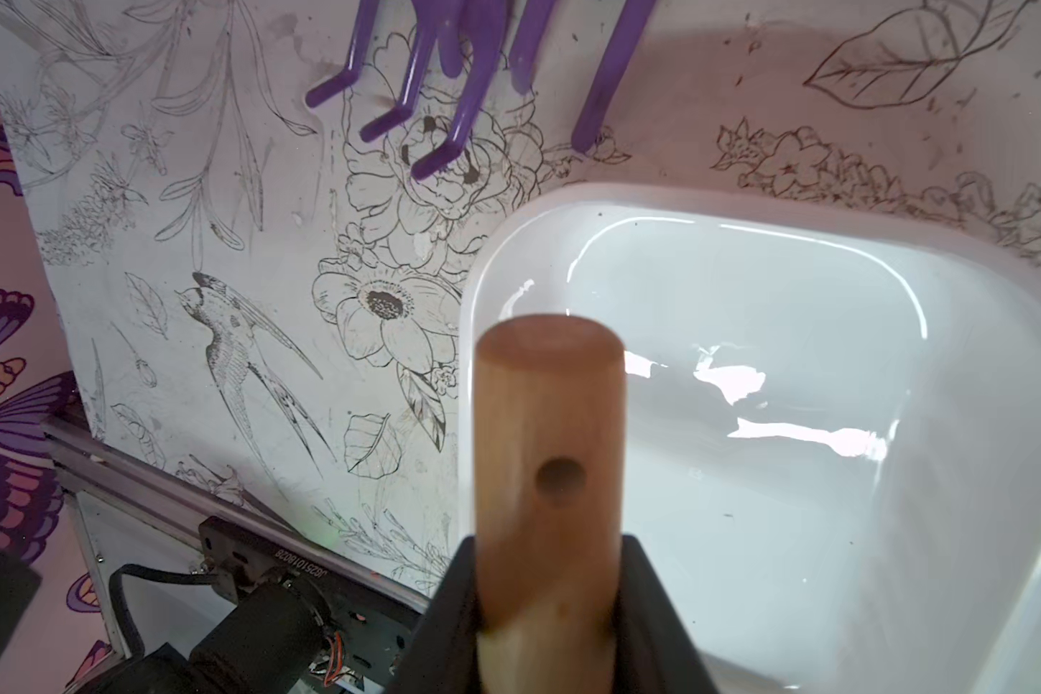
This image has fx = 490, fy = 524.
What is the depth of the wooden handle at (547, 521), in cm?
6.8
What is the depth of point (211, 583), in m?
0.378
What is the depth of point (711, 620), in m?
0.230
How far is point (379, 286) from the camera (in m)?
0.256
